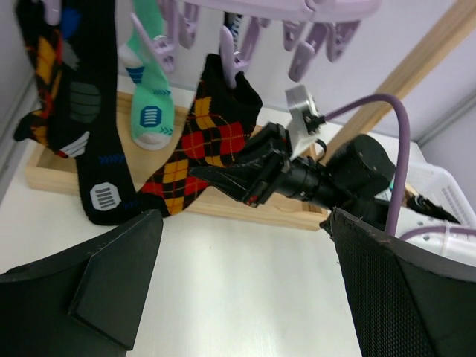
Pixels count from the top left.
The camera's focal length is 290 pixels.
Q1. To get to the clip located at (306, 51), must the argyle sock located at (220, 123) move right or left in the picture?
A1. Right

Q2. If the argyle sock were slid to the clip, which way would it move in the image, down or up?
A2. Up

